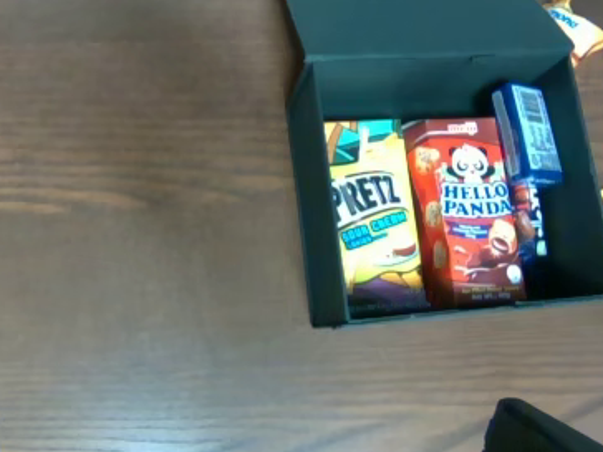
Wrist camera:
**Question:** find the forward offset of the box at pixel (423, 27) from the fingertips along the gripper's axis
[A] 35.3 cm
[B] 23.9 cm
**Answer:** [A] 35.3 cm

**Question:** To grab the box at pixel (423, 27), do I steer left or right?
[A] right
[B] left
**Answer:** [A] right

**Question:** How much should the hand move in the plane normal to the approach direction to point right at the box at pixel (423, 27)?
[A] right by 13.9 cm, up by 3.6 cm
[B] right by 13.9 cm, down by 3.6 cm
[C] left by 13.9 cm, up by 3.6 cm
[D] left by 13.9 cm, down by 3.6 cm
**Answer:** [A] right by 13.9 cm, up by 3.6 cm

